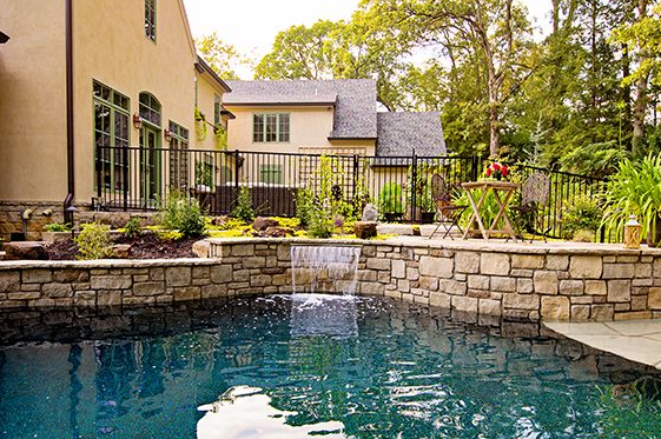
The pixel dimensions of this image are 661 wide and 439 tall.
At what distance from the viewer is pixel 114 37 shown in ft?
29.2

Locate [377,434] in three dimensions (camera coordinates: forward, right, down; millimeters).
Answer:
(2426, 254, 1164)

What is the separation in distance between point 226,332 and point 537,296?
3.20 metres

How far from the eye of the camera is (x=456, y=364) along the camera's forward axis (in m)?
3.50

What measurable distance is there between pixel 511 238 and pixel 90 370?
5.24 m

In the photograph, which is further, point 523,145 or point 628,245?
point 523,145

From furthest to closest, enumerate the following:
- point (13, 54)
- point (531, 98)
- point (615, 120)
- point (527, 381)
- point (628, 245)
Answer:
point (531, 98) → point (615, 120) → point (13, 54) → point (628, 245) → point (527, 381)

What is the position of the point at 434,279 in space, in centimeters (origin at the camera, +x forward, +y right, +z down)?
(537, 123, 72)

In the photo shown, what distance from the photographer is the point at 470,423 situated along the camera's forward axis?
2557 mm

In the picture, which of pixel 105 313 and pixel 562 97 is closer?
pixel 105 313

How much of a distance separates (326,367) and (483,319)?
215 centimetres

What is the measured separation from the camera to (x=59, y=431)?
2.36 metres

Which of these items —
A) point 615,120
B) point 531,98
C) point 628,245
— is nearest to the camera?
point 628,245

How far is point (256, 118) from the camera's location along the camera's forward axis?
18.8 meters

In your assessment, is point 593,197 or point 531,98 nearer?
point 593,197

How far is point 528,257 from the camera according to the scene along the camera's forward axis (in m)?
4.75

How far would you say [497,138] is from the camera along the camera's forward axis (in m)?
18.3

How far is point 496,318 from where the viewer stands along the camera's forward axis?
15.8 feet

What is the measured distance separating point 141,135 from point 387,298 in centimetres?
729

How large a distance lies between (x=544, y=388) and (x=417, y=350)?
1049 mm

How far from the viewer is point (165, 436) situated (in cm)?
236

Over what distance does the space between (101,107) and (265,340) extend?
6.66m

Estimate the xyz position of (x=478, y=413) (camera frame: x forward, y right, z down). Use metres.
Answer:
(2.66, 0.88, 1.15)
